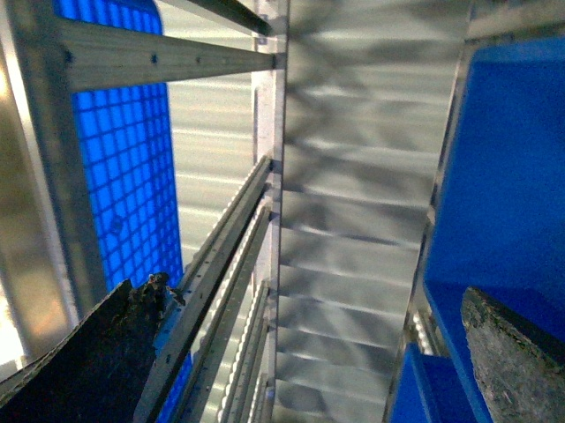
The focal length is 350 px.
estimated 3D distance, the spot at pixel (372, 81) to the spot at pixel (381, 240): 0.422 meters.
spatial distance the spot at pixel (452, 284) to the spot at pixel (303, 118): 0.579 meters.
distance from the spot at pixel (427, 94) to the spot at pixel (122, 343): 0.905 meters.
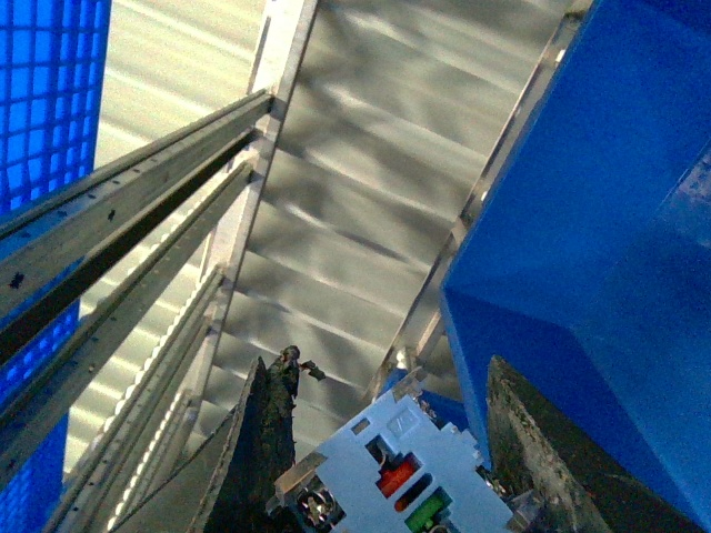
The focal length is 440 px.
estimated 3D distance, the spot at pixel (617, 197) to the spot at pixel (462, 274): 0.167 meters.
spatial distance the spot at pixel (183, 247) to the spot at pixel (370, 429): 0.570 meters.
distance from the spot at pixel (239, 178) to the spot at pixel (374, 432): 0.807 meters.
